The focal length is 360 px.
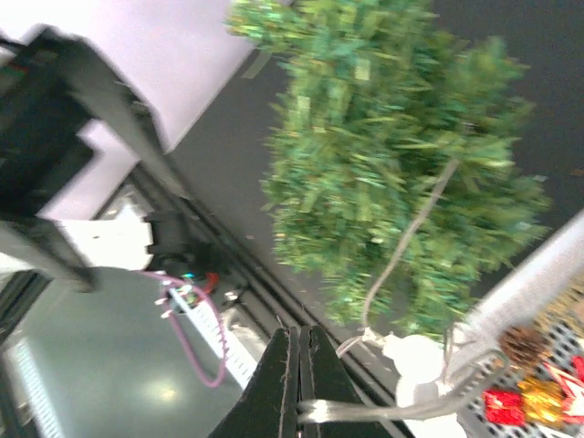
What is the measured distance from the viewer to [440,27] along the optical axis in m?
0.58

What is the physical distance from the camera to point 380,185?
0.19 meters

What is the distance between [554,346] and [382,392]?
0.674ft

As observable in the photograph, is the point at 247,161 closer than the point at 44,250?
No

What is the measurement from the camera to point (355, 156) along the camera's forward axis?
18.1cm

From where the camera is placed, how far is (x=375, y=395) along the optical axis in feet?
1.53

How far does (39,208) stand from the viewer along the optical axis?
0.21 meters

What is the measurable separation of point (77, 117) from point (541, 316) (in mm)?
488

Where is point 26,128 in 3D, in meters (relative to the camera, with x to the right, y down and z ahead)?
(-0.128, -0.045, 0.173)

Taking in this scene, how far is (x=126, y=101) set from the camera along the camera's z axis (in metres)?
0.17

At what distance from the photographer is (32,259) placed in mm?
166

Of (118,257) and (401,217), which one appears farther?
(118,257)

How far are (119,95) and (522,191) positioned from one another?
0.769ft

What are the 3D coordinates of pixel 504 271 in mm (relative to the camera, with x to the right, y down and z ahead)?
(269, 64, 442)

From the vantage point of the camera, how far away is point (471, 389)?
1.362ft

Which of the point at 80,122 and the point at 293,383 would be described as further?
the point at 80,122

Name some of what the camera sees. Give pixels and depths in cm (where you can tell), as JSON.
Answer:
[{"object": "thin wire", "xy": [401, 246]}, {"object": "foliage", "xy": [401, 137], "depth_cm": 18.4}]

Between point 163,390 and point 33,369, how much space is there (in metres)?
0.35
